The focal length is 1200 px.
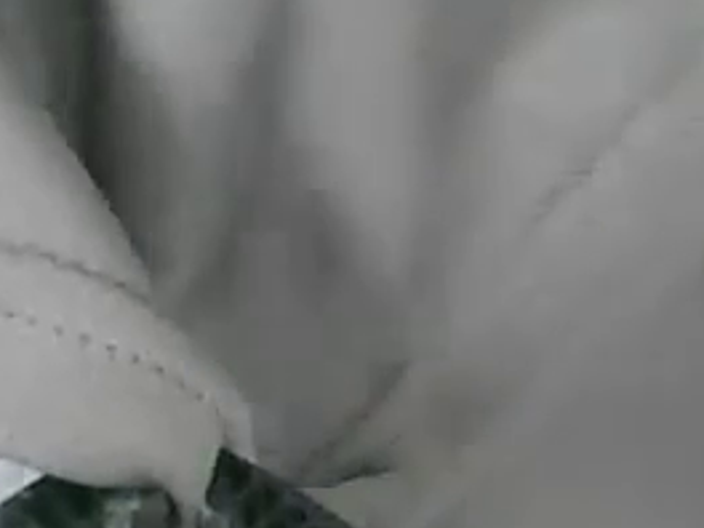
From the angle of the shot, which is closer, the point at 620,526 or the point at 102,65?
the point at 102,65

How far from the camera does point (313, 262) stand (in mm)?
162

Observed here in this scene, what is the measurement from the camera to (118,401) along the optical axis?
123 millimetres

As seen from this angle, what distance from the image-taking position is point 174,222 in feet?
0.52

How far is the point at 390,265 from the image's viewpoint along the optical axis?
6.41 inches

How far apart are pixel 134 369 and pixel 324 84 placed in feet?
0.16

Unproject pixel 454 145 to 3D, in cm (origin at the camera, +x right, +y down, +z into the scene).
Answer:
(1.3, -1.6, 15.9)

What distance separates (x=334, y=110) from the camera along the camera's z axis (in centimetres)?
15.6

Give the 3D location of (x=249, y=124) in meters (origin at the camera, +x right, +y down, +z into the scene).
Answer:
(-0.013, -0.018, 0.155)

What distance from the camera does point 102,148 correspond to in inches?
6.05

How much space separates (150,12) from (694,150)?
0.07 m

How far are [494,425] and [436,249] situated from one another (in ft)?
0.09

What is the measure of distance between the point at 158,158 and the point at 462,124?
0.130 ft

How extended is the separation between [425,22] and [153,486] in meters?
0.07

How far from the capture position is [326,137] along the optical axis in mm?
157

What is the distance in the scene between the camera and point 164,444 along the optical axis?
12.4 cm

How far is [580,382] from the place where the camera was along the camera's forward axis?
0.17 m

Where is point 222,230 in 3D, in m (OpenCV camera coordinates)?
(-0.017, -0.004, 0.160)

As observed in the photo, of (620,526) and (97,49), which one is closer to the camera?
(97,49)
